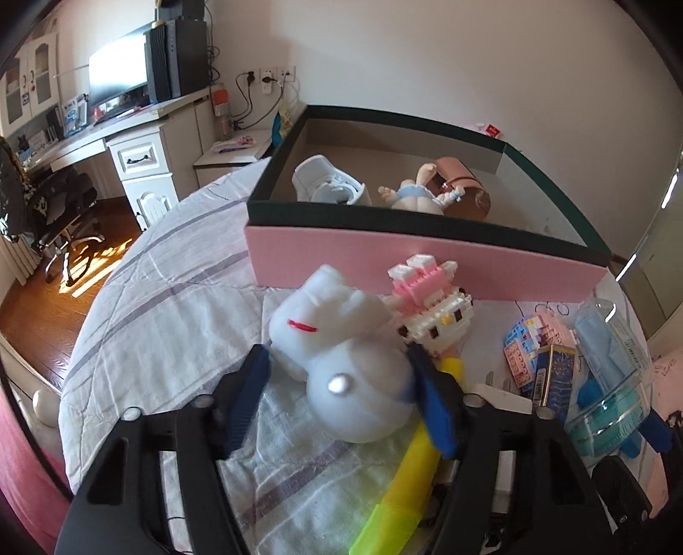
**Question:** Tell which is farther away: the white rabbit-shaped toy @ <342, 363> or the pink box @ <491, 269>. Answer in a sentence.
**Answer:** Comparing how far the white rabbit-shaped toy @ <342, 363> and the pink box @ <491, 269> are from the camera, the farther is the pink box.

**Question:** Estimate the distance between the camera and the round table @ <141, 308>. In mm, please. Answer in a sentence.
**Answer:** The round table @ <141, 308> appears at a camera distance of 133 millimeters.

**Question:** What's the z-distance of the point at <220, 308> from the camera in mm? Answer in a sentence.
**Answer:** The range from the camera to the point at <220, 308> is 140 millimeters.

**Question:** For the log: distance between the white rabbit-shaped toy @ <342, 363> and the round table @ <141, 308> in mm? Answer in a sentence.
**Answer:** The real-world distance between the white rabbit-shaped toy @ <342, 363> and the round table @ <141, 308> is approximately 133 millimeters.

